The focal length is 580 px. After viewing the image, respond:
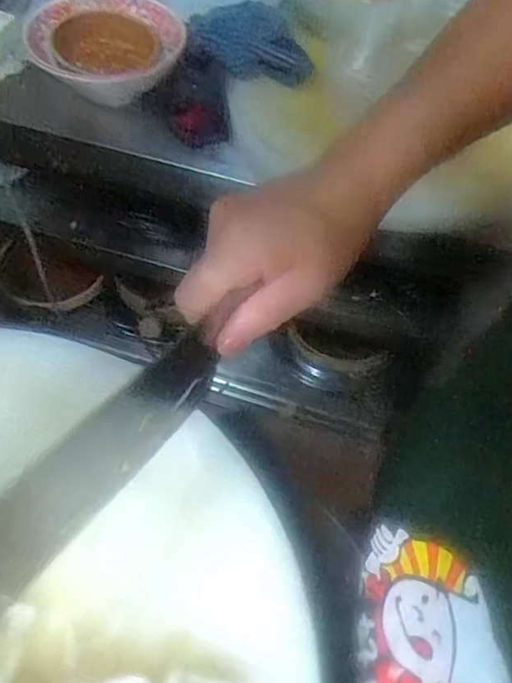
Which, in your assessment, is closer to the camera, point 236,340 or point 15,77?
point 236,340

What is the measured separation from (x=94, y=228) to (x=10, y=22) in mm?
304

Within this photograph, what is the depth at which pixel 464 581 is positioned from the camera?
250 millimetres

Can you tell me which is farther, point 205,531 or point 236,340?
point 205,531

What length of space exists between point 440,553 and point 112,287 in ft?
2.952

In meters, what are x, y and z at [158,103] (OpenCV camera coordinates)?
(-0.108, -0.262, 0.638)

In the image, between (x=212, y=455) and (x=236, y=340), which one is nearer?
(x=236, y=340)

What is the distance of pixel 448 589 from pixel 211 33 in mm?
601

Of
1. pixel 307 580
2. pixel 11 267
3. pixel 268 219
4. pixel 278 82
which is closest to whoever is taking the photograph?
pixel 268 219

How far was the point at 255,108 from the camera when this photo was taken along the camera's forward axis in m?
0.625

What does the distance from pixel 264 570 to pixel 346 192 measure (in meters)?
0.218

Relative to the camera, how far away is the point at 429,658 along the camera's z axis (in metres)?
0.262

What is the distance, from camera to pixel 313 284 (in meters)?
0.276

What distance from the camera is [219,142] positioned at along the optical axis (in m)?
0.635

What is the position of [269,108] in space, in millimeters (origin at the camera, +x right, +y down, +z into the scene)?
(14, -251, 623)

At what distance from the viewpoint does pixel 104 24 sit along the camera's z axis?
0.657m

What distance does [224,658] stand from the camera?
310 millimetres

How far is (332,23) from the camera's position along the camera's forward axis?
24.21 inches

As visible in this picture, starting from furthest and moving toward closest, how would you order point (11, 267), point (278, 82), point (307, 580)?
point (11, 267)
point (278, 82)
point (307, 580)

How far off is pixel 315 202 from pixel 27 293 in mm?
956

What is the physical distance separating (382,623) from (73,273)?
90.9 centimetres

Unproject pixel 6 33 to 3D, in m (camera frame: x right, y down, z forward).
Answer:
(-0.295, -0.366, 0.687)

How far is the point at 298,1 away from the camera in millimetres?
616
